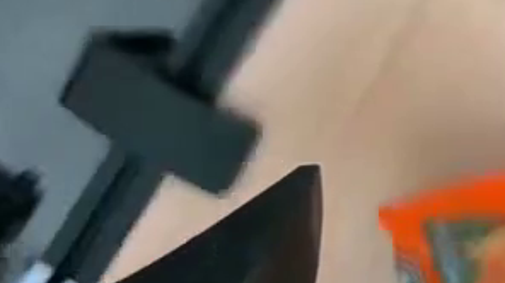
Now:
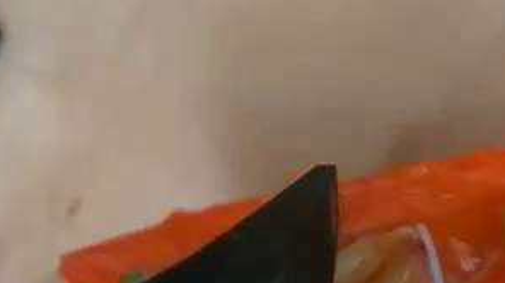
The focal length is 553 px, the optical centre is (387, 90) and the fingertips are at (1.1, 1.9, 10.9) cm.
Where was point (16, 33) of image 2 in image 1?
[270, 129]
